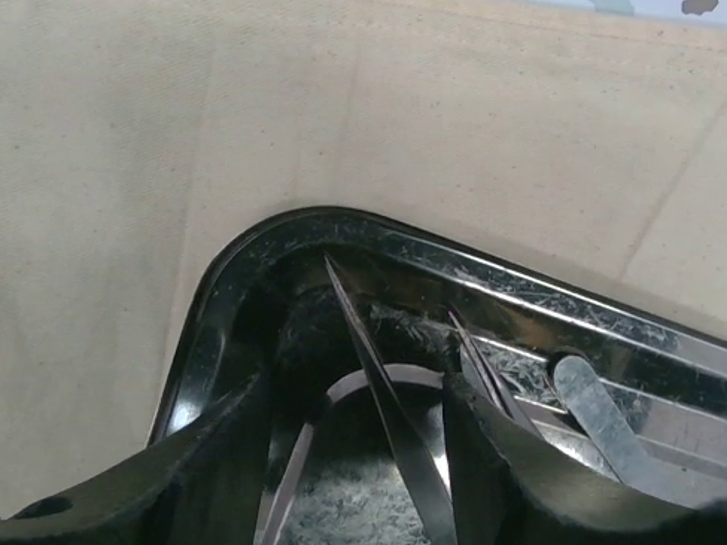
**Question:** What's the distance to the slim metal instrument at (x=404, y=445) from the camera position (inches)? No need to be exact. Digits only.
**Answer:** 6

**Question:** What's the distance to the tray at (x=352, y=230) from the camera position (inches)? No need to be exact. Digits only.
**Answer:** 6

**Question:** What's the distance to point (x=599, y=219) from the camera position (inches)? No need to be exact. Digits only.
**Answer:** 6

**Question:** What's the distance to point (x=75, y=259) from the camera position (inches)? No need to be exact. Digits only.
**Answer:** 6

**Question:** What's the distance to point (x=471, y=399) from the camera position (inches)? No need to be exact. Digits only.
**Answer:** 5

